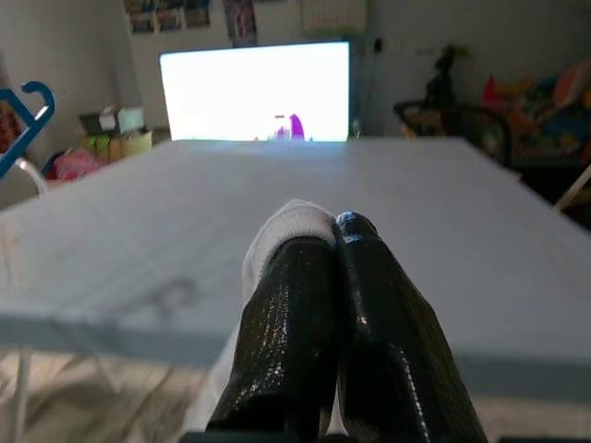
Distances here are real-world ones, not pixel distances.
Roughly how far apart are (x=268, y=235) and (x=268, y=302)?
0.03 m

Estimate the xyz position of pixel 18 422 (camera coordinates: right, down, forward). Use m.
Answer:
(-0.756, 0.565, 1.048)

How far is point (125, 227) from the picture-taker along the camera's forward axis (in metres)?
0.44

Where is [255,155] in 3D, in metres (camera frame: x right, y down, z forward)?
(-0.086, -0.136, 0.847)

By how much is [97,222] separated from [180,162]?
39.2cm

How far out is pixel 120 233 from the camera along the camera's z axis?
0.42 metres

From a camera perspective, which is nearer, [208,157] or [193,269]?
[193,269]

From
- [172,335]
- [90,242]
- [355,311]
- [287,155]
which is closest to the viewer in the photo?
[355,311]

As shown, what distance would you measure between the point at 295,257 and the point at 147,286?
279 mm

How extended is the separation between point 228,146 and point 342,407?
0.87 m

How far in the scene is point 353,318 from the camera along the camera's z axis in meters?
0.06

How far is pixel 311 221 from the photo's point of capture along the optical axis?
8.6 centimetres

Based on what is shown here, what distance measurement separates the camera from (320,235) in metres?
0.08

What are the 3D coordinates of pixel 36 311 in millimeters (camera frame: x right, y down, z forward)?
(-202, 75, 298)

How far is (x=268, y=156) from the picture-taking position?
2.769ft

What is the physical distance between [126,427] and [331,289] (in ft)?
3.98

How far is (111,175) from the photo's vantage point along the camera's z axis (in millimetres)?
760

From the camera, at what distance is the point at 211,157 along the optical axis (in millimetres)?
851

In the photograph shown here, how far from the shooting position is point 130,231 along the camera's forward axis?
1.400 feet

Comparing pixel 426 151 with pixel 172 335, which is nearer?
pixel 172 335

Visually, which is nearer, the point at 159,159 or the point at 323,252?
the point at 323,252

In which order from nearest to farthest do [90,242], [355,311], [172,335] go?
[355,311]
[172,335]
[90,242]

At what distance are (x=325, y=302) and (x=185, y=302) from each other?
0.833 ft
